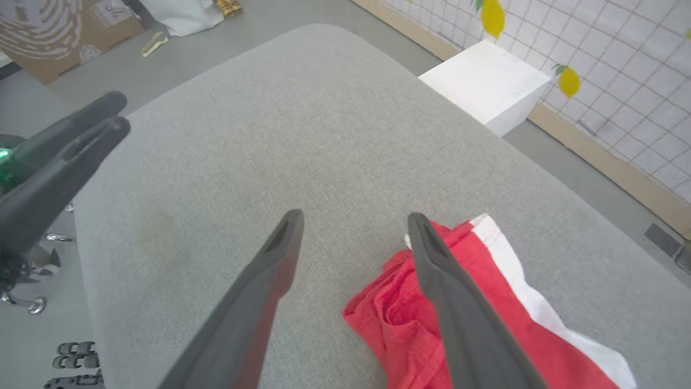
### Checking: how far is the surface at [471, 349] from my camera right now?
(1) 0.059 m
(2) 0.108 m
1

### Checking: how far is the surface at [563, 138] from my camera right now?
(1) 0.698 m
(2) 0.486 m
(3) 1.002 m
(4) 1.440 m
1

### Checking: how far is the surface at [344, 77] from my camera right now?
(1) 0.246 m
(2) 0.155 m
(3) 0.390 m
3

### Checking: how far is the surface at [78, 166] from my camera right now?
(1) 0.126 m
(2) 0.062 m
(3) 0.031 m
1

